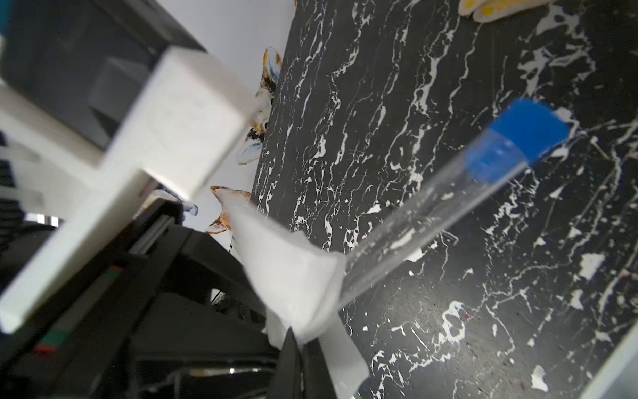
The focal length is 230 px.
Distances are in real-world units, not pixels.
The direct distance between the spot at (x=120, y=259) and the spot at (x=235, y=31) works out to 59.6 cm.
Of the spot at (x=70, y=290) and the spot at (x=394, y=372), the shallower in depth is the spot at (x=70, y=290).
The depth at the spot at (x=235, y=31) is 52.7 cm.
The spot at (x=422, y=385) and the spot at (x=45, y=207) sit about 36.0 cm from each other.
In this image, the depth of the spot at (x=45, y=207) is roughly 6.7 cm.
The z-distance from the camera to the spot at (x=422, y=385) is 28.0 cm.
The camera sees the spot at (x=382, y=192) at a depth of 34.1 cm.
